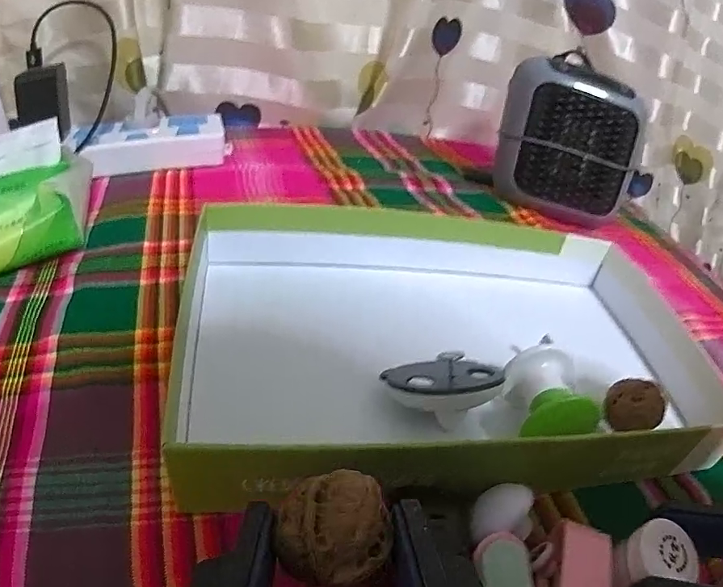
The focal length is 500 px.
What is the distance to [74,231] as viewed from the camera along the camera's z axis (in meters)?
0.239

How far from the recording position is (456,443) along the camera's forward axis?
0.136m

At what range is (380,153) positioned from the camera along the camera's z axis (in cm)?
46.3

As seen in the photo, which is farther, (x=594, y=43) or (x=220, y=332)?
(x=594, y=43)

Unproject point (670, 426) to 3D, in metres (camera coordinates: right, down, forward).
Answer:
(0.158, 0.059, 0.210)

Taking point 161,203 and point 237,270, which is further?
point 161,203

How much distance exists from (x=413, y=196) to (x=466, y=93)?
0.704 feet

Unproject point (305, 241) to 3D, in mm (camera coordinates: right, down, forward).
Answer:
(-28, -27, 254)

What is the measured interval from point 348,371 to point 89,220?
20.7 centimetres

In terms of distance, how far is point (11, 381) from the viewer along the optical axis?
169 mm

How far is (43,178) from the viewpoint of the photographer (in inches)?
9.47

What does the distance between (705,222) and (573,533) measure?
2.422 feet

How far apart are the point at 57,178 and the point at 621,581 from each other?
0.319m

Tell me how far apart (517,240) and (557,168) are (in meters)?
0.142

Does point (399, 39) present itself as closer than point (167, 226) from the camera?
No

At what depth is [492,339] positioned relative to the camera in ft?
0.781

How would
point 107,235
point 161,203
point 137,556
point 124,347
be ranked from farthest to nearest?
1. point 161,203
2. point 107,235
3. point 124,347
4. point 137,556

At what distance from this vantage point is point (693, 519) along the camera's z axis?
0.396ft

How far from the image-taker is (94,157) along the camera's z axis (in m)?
0.340

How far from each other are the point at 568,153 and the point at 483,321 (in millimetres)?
206

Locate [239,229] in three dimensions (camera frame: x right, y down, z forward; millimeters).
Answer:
(-60, -33, 244)

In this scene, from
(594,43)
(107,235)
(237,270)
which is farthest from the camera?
(594,43)

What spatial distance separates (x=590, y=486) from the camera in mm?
171
